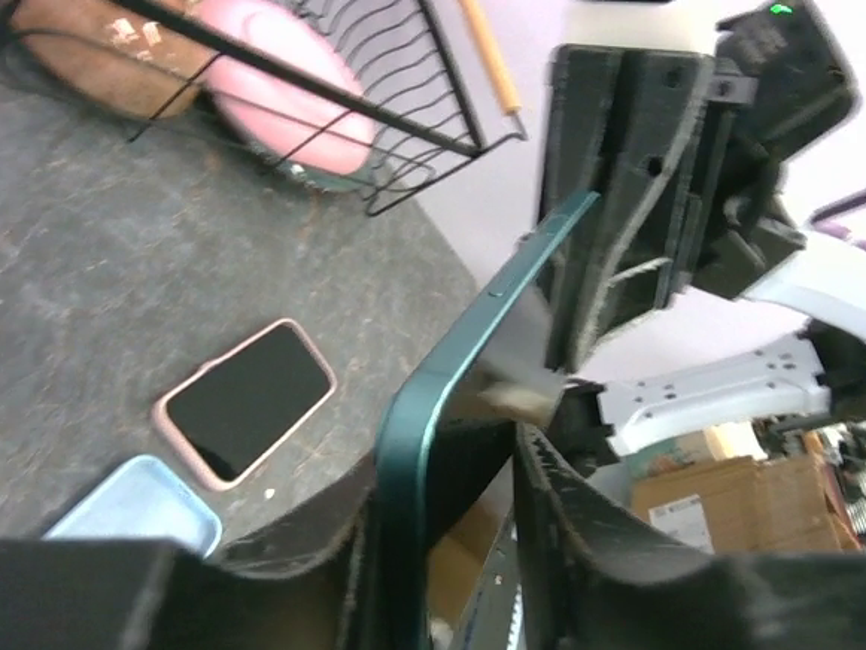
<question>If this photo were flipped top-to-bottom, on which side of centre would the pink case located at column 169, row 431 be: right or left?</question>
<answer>Left</answer>
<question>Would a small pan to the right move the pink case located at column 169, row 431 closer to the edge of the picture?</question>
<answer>Yes</answer>
